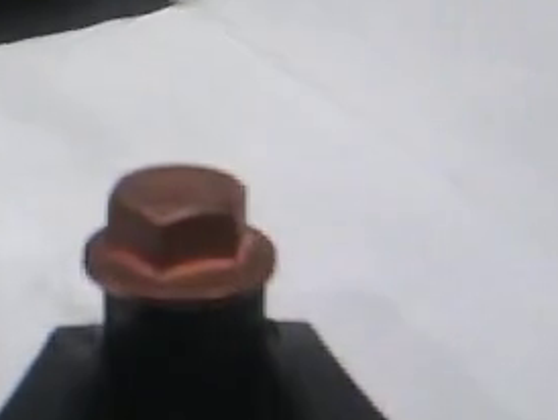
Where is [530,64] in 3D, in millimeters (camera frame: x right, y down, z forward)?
(172, -101, 711)

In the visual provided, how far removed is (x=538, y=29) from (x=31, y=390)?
2.133 ft

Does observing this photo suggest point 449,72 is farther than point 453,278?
Yes

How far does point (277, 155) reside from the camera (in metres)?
0.612

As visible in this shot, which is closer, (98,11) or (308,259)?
(308,259)

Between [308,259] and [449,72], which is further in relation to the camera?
[449,72]

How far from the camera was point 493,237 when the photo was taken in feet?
2.159

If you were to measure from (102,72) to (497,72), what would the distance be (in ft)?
0.958

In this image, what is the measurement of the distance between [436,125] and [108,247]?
2.121 feet

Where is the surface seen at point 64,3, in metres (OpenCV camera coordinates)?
(-0.138, -0.133, 0.632)

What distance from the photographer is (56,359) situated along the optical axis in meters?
0.105

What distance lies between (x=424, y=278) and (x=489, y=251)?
7.3 centimetres

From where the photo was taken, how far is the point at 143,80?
60.4 cm

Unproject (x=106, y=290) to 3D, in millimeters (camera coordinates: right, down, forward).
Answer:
(-18, 8, 104)

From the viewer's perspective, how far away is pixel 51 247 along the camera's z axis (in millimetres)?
465

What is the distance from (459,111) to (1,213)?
1.288 ft

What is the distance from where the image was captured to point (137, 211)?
10.2 cm

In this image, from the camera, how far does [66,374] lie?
0.330 feet

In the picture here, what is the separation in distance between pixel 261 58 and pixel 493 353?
253mm

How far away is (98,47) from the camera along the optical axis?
0.606 meters

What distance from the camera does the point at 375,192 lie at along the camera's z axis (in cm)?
63.2
